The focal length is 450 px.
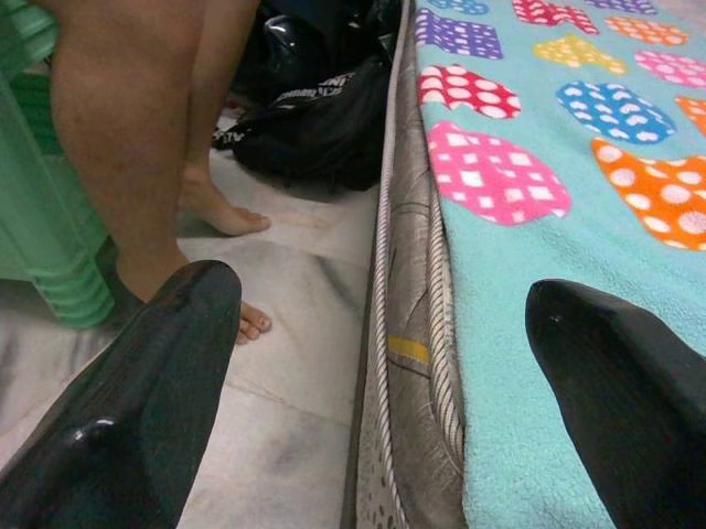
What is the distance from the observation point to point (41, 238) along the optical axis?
597 millimetres

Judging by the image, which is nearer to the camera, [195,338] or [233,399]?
[195,338]

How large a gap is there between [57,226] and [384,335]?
1.714 ft

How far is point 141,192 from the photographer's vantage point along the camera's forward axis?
0.50 m

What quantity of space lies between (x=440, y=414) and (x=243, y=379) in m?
0.53

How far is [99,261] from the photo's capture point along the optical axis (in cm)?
72.3

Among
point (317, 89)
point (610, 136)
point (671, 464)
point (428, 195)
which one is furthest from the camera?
point (317, 89)

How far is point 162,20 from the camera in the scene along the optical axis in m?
0.39

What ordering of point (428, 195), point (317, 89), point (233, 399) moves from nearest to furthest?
point (428, 195), point (233, 399), point (317, 89)

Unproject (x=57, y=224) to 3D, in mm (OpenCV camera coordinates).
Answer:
(-402, -55, 605)

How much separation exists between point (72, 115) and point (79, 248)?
29.3cm

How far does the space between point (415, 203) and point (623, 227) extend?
0.514 ft

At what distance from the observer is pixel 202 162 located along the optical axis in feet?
2.48

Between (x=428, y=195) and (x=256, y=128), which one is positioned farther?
(x=256, y=128)

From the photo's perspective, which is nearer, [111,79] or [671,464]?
[671,464]

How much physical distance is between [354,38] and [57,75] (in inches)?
26.50

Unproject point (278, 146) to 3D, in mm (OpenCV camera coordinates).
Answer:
(-165, -248, 941)

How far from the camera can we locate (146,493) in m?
0.06

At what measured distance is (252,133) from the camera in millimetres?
1010

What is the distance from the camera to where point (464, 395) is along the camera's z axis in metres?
0.22

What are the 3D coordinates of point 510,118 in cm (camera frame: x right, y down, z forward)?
(15.3, -14.8, 45.5)

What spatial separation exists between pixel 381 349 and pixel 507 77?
396 mm

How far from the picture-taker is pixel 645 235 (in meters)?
0.34
